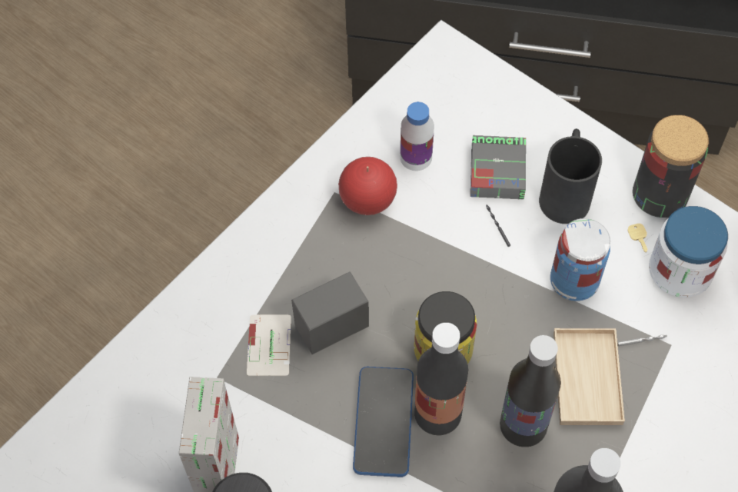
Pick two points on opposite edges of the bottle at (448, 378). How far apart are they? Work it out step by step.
True size ≈ 5.8 cm
Edge pixels: (417, 377), (466, 380)
Size in the image = √((466 − 417)² + (380 − 377)²) = 49 px
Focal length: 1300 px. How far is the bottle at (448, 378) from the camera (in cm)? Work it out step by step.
Distance = focal length × true size / size in the image = 1300 × 5.8 / 49 = 153.9 cm
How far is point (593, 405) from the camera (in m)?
1.639
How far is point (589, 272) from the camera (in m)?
1.638
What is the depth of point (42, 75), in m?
3.061
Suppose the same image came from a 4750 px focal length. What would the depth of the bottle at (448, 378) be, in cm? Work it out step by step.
Distance = focal length × true size / size in the image = 4750 × 5.8 / 49 = 562.2 cm
